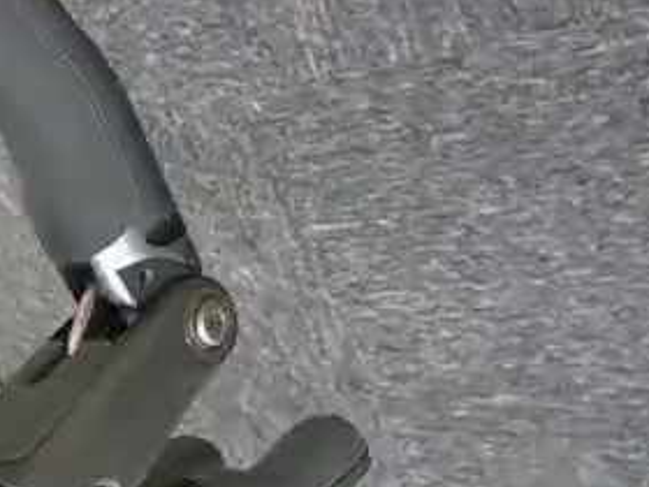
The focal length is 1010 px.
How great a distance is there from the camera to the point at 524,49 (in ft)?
2.36

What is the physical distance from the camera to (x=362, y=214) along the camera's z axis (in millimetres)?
861

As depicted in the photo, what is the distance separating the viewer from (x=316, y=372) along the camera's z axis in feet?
3.30

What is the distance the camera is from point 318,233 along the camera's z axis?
89.2 centimetres

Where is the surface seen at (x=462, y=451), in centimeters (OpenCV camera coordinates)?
(12.9, 20.1, 98.9)

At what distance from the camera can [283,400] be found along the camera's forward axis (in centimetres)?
105.1

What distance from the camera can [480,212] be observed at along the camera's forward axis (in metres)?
0.82

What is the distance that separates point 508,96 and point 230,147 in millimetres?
240

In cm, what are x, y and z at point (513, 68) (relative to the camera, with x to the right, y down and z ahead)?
(12.7, -12.1, 73.2)

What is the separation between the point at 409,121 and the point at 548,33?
0.13 m

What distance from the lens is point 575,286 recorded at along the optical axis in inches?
32.48

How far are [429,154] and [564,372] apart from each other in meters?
0.23

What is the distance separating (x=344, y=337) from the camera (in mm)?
959

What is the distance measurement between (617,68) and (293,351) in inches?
16.94

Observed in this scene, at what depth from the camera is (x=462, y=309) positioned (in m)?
0.88

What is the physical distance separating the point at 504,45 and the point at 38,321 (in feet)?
2.25

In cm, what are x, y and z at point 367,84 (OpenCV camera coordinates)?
(2.9, -12.0, 78.2)

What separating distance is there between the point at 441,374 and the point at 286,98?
0.981 ft
